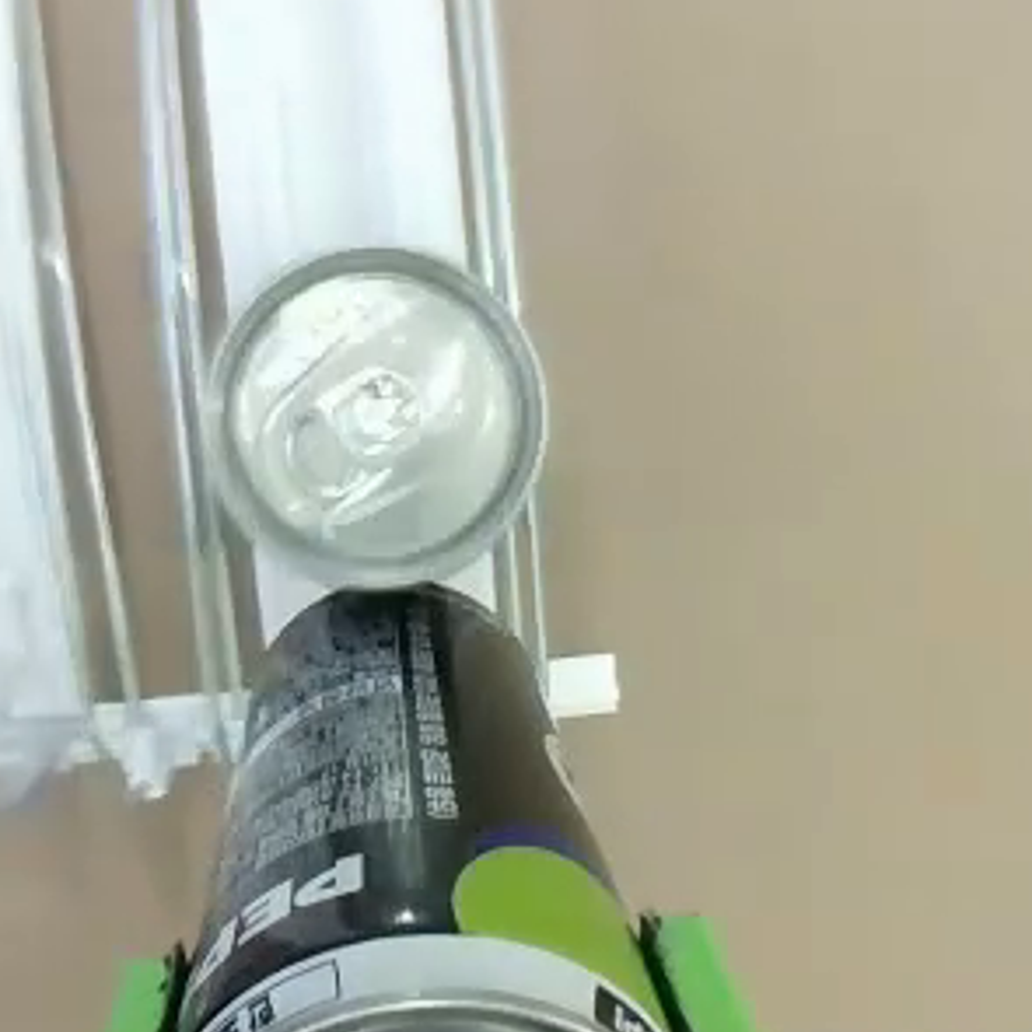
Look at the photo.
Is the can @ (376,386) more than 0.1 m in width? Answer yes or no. no
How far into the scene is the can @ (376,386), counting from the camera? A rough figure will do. 20 cm
